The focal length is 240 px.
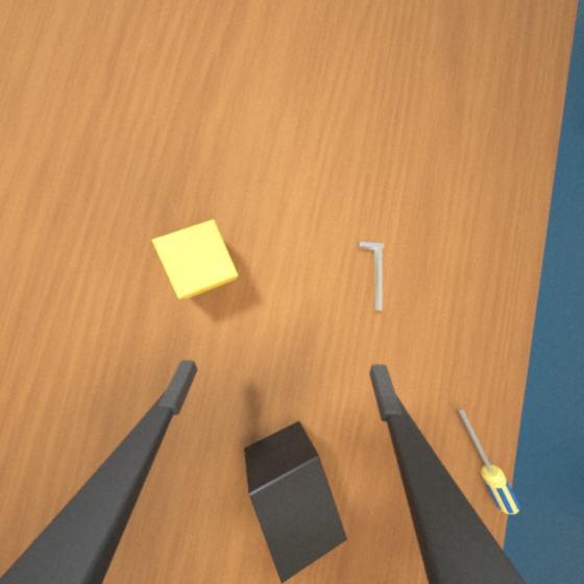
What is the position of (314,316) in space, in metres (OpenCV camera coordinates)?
(0.019, 0.021, 0.201)

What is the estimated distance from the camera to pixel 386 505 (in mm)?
216

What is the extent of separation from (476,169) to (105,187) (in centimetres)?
33.6

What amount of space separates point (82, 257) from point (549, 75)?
0.513 metres

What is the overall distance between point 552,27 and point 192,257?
1.610 feet

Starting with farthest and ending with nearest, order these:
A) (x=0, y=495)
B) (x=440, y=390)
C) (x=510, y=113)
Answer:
(x=510, y=113)
(x=440, y=390)
(x=0, y=495)

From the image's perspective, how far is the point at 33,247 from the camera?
15.3 cm

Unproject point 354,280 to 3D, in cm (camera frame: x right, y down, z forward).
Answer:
(5.5, -1.1, 21.1)

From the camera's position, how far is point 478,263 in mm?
248

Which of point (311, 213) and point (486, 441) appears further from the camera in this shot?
point (486, 441)

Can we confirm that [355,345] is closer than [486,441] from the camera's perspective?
Yes

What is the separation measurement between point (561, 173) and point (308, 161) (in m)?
1.711

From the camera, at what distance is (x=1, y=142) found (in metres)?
0.150

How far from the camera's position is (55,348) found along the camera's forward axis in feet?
0.509

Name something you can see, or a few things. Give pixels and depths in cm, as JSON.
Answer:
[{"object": "hex key", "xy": [378, 269], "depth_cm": 21.1}, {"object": "cube", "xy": [195, 259], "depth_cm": 14.3}, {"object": "screwdriver", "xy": [493, 477], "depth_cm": 22.9}, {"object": "box", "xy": [292, 500], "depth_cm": 14.7}]

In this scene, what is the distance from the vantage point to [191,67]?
0.588 ft

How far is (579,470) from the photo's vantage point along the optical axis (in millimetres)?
1180

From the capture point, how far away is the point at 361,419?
21.1 cm
